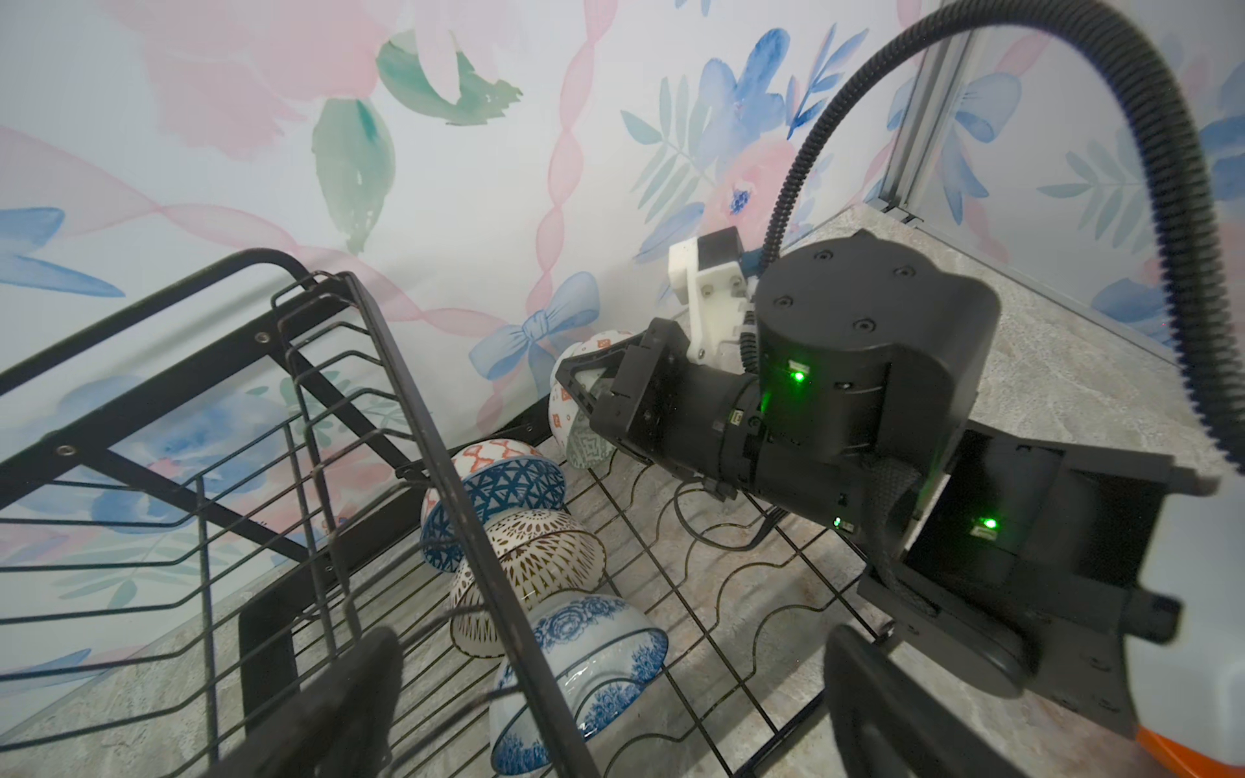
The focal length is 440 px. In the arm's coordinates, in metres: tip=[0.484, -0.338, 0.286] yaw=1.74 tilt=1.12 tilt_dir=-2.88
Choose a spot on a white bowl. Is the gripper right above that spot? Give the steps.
White bowl: pixel (551, 555)
Spot straight below the gripper: (677, 720)
Gap right in the picture ~ -0.068 m
Gap up in the picture ~ 0.079 m
Picture right, in the arm's axes = (cos(yaw), sin(yaw)) = (cos(1.74), sin(1.74)) = (-0.168, 0.986)
Picture up, in the arm's axes = (-sin(yaw), cos(yaw)) = (-0.986, -0.168)
Move = gap right * picture right + gap up * picture up = -0.068 * (-0.168, 0.986) + 0.079 * (-0.986, -0.168) = (-0.066, -0.080) m
Target = tip + move = (0.484, -0.338) + (-0.066, -0.080) = (0.418, -0.418) m
Distance to move = sqrt((-0.066)**2 + (-0.080)**2) = 0.104 m
Lined up (within 0.02 m)? 0.104 >= 0.02, so no
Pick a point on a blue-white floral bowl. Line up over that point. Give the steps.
Blue-white floral bowl: pixel (603, 646)
Spot straight below the gripper: (677, 720)
Gap right in the picture ~ -0.032 m
Gap up in the picture ~ 0.027 m
Picture right, in the arm's axes = (cos(yaw), sin(yaw)) = (cos(1.74), sin(1.74)) = (-0.168, 0.986)
Picture up, in the arm's axes = (-sin(yaw), cos(yaw)) = (-0.986, -0.168)
Move = gap right * picture right + gap up * picture up = -0.032 * (-0.168, 0.986) + 0.027 * (-0.986, -0.168) = (-0.021, -0.036) m
Target = tip + move = (0.484, -0.338) + (-0.021, -0.036) = (0.463, -0.374) m
Distance to move = sqrt((-0.021)**2 + (-0.036)**2) = 0.042 m
Lined up already (within 0.02 m)? 0.042 >= 0.02, so no
